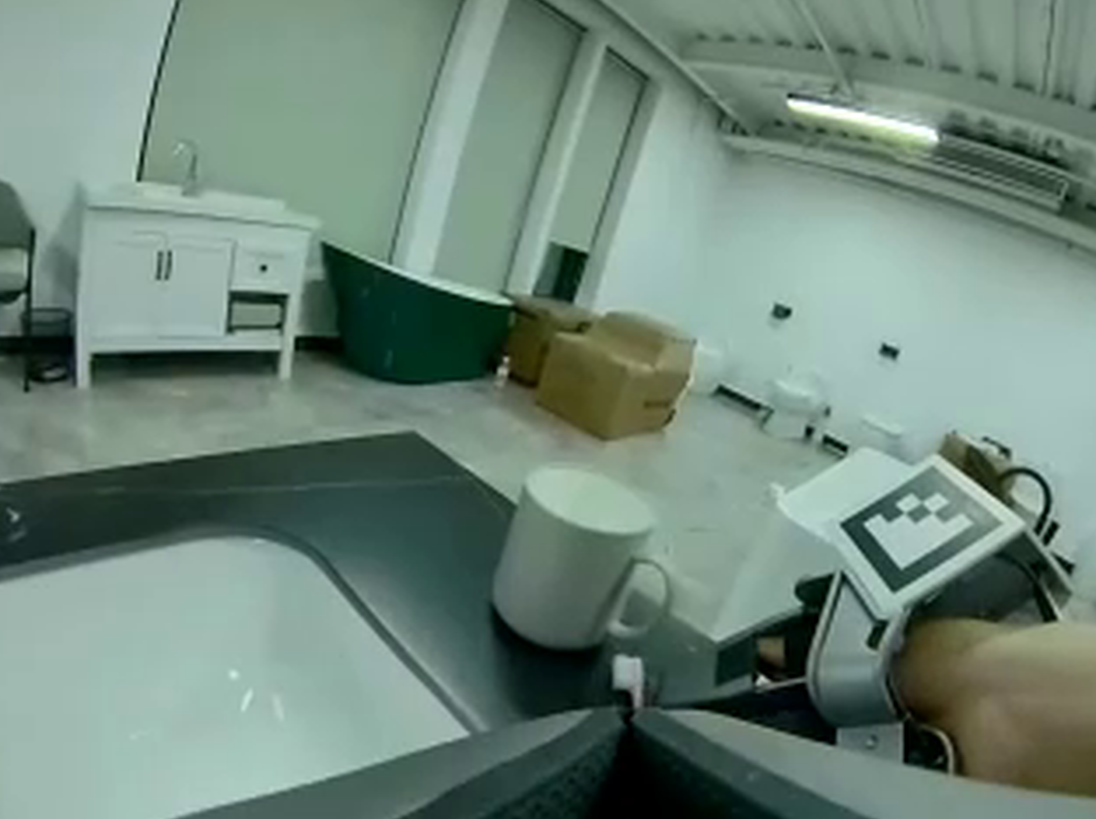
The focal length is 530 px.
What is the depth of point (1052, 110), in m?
2.510
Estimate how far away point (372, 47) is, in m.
2.545
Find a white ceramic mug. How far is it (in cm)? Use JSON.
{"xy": [576, 540], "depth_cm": 28.8}
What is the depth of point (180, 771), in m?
0.192
